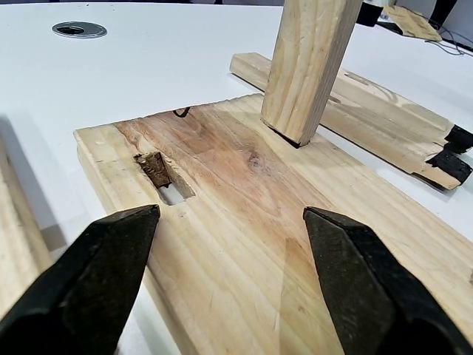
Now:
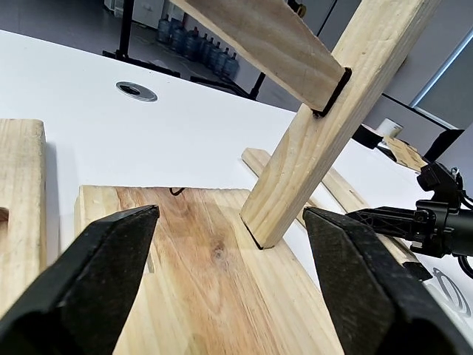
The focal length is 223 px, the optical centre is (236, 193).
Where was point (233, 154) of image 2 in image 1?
[220, 70]
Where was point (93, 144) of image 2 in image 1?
[51, 101]
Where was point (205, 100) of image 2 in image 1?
[163, 17]
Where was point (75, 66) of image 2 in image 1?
[1, 25]
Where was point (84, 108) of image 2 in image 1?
[26, 65]
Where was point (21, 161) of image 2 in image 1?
out of view
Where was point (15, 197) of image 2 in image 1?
out of view
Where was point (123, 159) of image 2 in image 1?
[93, 108]
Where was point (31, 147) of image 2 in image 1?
out of view
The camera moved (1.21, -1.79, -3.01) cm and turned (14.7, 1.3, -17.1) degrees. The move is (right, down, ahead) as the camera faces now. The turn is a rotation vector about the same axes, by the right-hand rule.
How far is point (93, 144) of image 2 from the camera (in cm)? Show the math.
In image 1: (51, 101)
Lens distortion: small
Without the rotation = (51, 101) rotated by (-14.7, -1.3, 17.1) degrees = (85, 115)
Shift in y = 115 - 144 = -29 px
Pixels from centre = 115 - 193 = -78 px
Depth = (focal length * move down - pixels from centre * move ahead) / shift = (223 * (-1.79) - (-78) * (-3.01)) / (-29) = (-399.17 - 234.78) / (-29) = -633.95 / (-29) = 21.9 cm
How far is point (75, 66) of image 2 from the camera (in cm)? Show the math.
In image 1: (1, 25)
Lens distortion: too large to triangulate
Estimated depth ~ 32.6 cm
